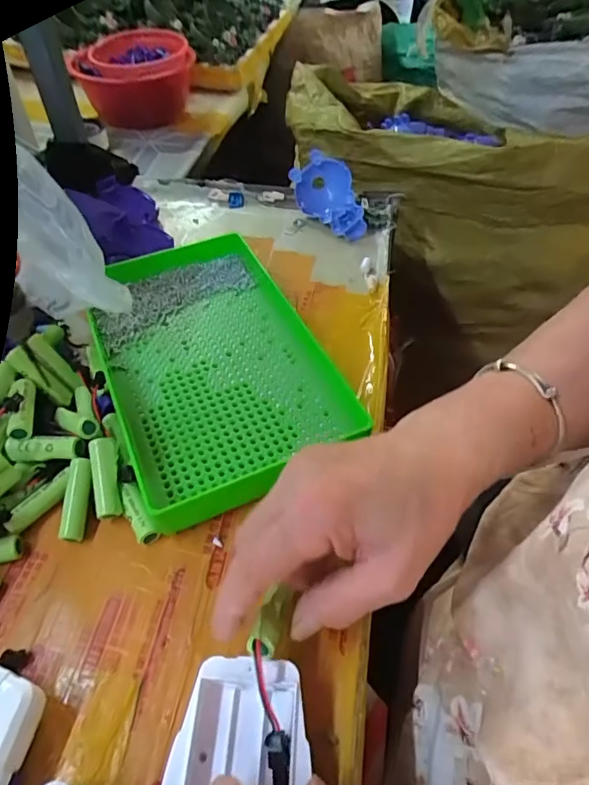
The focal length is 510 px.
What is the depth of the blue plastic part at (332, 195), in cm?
52.4
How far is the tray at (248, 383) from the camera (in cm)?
38.7
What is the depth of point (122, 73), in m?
0.690
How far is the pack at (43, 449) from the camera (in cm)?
32.8
